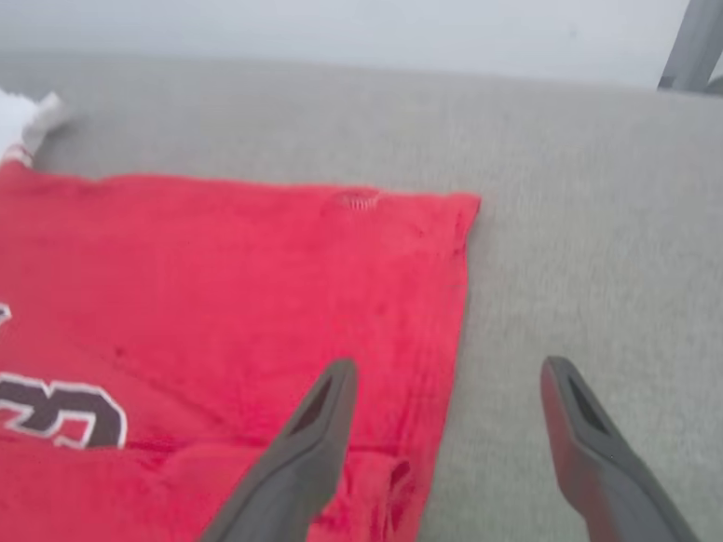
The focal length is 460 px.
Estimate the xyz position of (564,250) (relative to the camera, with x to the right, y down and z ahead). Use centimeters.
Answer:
(11.2, -1.2, 24.1)

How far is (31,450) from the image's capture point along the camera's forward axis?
0.210 meters

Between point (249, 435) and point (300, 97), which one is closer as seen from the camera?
point (249, 435)

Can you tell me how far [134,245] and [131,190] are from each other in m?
0.043

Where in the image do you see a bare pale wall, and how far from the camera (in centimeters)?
(262, 4), 55.0 centimeters

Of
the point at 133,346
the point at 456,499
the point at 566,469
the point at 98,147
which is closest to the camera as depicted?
the point at 566,469

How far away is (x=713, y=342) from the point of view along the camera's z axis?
19.8 cm

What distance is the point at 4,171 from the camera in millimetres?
339

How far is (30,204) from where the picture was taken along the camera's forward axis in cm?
31.7

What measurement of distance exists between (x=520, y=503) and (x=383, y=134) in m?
0.241

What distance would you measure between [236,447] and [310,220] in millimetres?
133

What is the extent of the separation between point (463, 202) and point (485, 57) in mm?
342

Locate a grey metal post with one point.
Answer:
[714,13]

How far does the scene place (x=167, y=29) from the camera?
2.001 ft

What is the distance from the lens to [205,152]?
0.333 m

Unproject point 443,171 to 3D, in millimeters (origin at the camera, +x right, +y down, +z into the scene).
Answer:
(52, -63, 289)

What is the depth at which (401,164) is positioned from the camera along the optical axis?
298 millimetres

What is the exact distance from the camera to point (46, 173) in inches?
13.10

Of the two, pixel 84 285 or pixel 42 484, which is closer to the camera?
pixel 42 484
